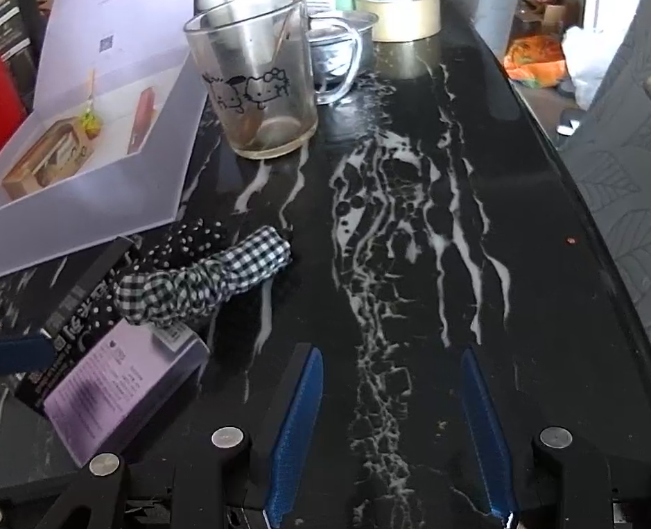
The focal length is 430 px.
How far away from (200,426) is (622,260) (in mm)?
375

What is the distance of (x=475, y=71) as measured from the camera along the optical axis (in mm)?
354

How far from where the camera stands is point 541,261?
200mm

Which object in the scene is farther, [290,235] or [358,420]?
[290,235]

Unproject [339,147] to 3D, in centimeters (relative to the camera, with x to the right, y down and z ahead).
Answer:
(0.9, -8.5, 30.2)

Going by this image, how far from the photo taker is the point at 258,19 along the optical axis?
0.22 metres

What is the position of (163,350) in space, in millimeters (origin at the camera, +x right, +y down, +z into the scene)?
(-78, 41, 192)

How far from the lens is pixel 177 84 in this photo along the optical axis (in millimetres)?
322

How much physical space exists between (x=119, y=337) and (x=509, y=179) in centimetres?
24.5

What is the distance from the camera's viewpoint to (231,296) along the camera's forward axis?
0.21 m

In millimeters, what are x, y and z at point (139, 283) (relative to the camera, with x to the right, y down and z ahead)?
(-89, 10, 189)

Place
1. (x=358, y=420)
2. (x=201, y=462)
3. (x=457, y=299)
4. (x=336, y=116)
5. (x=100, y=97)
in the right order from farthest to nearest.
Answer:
(x=100, y=97) → (x=336, y=116) → (x=457, y=299) → (x=358, y=420) → (x=201, y=462)

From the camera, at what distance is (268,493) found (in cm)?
6.9

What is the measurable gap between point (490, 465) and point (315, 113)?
0.28 m

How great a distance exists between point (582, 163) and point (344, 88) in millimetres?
308

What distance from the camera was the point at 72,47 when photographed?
0.40 meters

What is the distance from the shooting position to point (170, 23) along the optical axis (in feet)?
1.29

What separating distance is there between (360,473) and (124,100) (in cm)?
44.4

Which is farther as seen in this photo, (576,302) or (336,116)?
(336,116)

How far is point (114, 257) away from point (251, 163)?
128 millimetres

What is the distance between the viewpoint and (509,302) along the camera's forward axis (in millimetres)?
189

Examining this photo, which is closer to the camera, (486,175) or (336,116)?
(486,175)

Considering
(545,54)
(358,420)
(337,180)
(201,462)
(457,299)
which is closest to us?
(201,462)
